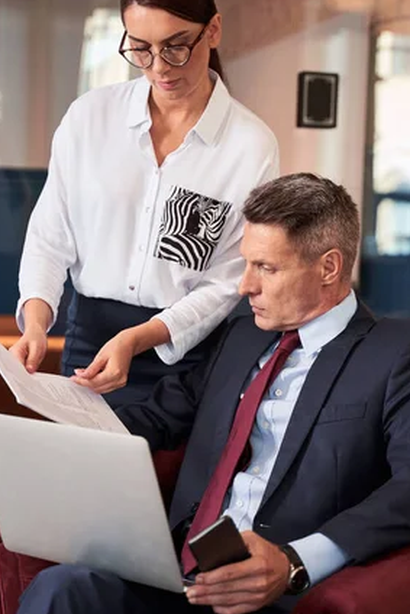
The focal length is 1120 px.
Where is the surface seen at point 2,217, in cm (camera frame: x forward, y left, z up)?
(336, 61, 27)

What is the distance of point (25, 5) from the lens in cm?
332

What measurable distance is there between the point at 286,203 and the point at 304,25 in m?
1.46

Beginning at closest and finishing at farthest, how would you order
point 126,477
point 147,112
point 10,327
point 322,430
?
point 126,477, point 322,430, point 147,112, point 10,327

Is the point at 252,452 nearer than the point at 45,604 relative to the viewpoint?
No

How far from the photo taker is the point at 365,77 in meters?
3.54

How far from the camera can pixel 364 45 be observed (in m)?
3.53

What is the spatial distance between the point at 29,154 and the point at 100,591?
1.75 meters

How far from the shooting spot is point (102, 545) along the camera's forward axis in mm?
1939

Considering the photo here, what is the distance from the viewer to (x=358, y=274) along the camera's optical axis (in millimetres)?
3608

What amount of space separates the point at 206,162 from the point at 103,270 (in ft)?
1.11

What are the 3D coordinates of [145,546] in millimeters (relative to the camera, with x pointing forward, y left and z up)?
(1856, 99, -399)

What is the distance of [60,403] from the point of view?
2069 millimetres

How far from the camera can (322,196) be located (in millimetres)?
2206

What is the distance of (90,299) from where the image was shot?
2.62 m

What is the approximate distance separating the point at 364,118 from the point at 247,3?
519 millimetres

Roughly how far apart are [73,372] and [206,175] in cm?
57

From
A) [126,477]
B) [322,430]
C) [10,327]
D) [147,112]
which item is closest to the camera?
[126,477]

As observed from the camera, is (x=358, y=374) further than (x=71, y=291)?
No

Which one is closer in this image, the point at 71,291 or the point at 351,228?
the point at 351,228

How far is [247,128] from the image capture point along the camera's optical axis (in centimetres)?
258

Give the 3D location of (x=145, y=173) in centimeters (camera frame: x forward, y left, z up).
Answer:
(255, 14, 31)

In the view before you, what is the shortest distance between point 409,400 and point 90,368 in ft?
2.11
